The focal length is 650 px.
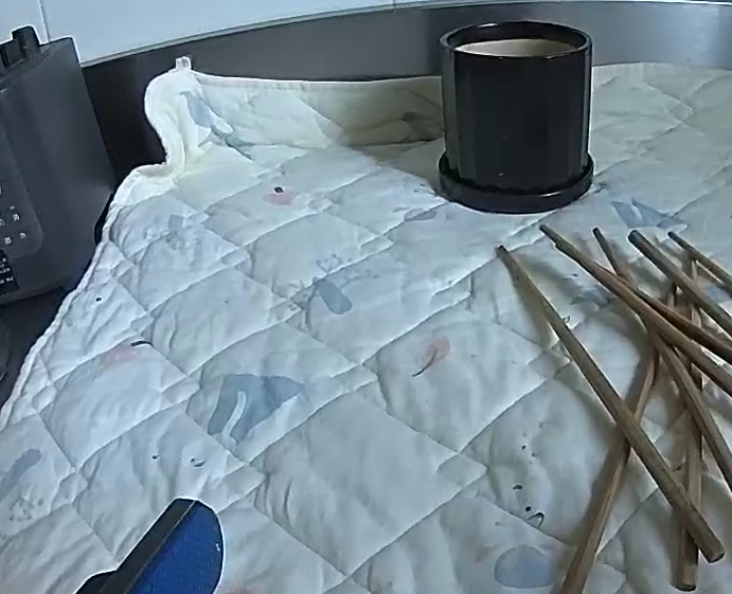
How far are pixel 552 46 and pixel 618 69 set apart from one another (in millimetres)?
122

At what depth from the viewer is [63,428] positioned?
0.32 m

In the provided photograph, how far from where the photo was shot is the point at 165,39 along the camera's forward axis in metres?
0.55

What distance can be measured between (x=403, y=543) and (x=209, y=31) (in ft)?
1.57

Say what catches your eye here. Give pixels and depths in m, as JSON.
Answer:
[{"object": "black round holder", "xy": [515, 131], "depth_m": 0.406}, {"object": "white quilted cloth", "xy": [318, 379], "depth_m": 0.325}]

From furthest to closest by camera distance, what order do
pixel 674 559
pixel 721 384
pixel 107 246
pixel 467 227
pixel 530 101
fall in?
pixel 107 246 > pixel 467 227 > pixel 530 101 > pixel 721 384 > pixel 674 559

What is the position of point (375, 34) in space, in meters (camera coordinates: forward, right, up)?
(0.521, 0.002, 0.221)

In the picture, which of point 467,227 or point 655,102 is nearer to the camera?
point 467,227

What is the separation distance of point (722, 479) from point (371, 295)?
0.708 ft

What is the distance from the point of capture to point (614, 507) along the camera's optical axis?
0.24 meters

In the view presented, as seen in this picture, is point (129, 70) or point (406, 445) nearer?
point (406, 445)

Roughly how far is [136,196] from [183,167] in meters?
0.05

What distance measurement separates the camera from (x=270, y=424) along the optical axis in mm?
303

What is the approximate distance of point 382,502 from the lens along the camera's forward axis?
25.8 centimetres

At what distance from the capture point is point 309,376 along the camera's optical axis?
0.33m

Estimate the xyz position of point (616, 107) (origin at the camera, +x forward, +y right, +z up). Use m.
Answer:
(0.525, 0.214, 0.169)

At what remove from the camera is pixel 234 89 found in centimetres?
54.1

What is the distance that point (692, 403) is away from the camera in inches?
10.47
